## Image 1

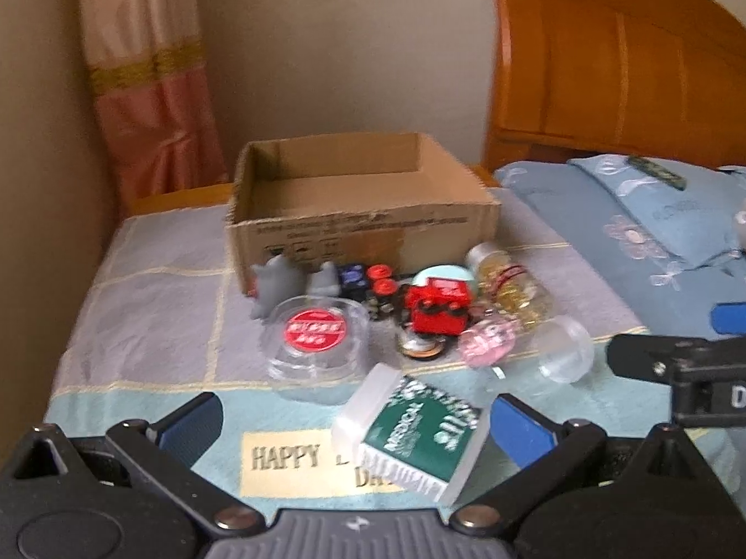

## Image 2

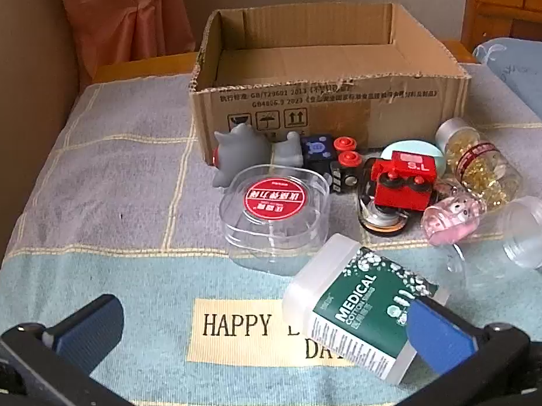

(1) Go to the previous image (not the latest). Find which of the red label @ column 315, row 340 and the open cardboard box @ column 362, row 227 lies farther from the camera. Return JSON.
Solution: {"result": "open cardboard box"}
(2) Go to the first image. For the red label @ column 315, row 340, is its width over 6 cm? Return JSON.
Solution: {"result": false}
